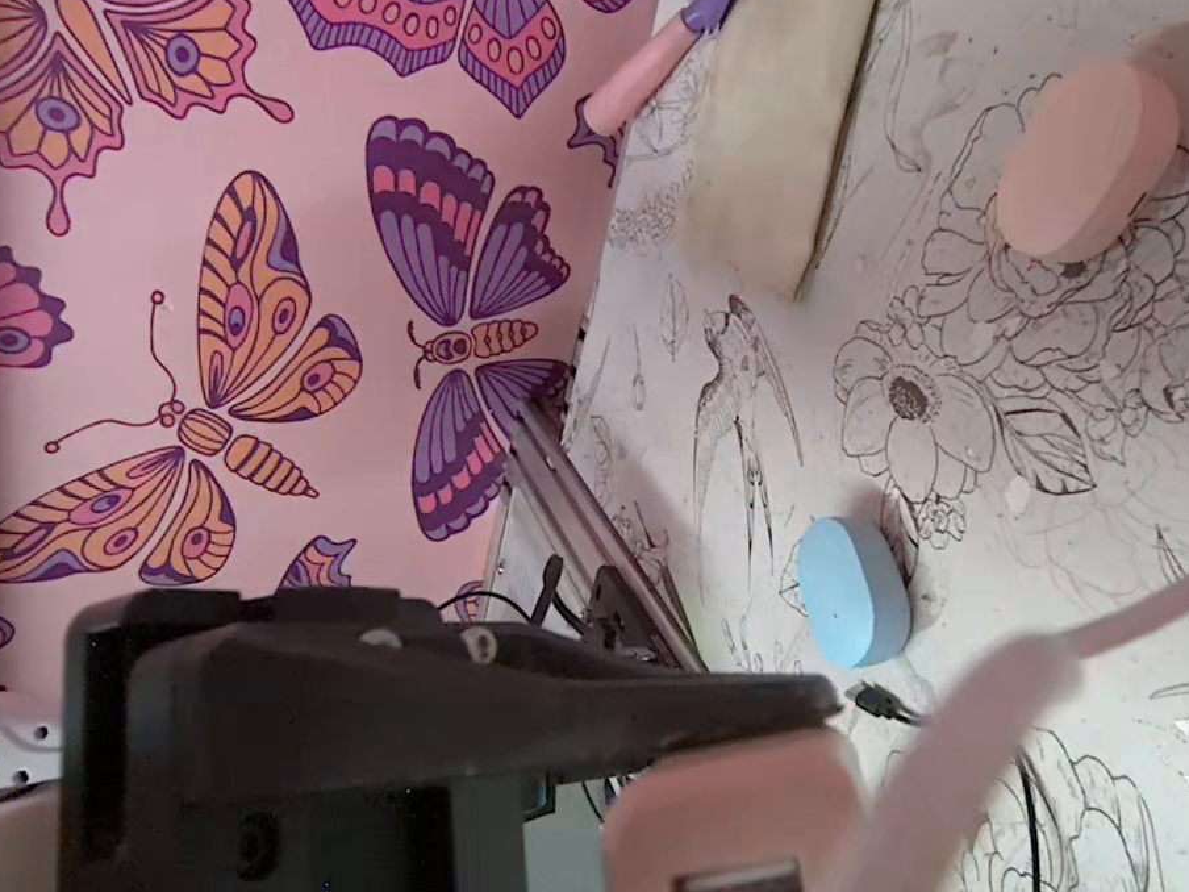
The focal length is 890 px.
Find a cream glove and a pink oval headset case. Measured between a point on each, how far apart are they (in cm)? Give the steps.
Cream glove: at (792, 100), depth ≈ 42.6 cm
Pink oval headset case: at (1091, 155), depth ≈ 27.0 cm
Gap across the image ≈ 10.9 cm
Depth gap = 42.6 − 27.0 = 15.6 cm
Distance = √(gap across the image² + depth gap²) = √(10.9² + 15.6²) = 19.0 cm
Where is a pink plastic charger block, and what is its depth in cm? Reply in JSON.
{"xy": [737, 826], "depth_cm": 8.4}
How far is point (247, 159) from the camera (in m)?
0.587
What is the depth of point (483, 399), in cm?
73.9
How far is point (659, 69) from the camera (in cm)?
54.4
